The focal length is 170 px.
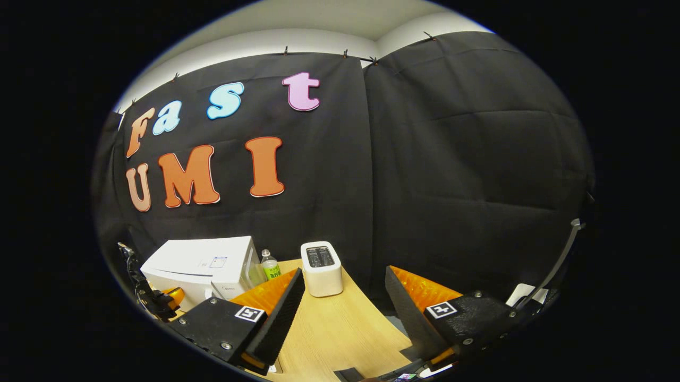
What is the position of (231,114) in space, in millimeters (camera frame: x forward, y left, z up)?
(602, 531, 440)

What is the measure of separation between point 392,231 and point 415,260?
0.234m

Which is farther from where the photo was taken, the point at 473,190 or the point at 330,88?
the point at 330,88

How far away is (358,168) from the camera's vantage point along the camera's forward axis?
92.1 centimetres

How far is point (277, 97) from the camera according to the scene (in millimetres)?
687

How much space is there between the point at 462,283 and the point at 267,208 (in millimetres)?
1042

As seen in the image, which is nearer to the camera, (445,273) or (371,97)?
(445,273)

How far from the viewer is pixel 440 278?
644mm

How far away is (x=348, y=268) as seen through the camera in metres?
1.021

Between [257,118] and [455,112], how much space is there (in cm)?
90.4

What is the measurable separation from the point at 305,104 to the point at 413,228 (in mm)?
927

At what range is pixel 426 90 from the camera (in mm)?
593

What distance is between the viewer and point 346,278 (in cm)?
65.5

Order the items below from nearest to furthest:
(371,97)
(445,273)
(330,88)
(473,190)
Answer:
(473,190) → (445,273) → (330,88) → (371,97)

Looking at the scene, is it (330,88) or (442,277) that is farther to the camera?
(330,88)

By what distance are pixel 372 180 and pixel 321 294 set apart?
739 mm

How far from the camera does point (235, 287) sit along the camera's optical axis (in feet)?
0.978

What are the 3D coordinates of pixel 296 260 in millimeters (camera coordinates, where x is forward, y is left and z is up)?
(784, 230, -378)

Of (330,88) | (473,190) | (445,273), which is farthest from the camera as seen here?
(330,88)

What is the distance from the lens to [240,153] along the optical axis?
0.675m

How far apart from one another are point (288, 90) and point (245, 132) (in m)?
0.340

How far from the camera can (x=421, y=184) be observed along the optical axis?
73.5 cm

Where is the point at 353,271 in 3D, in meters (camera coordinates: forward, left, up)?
(1.041, -0.080, -0.589)
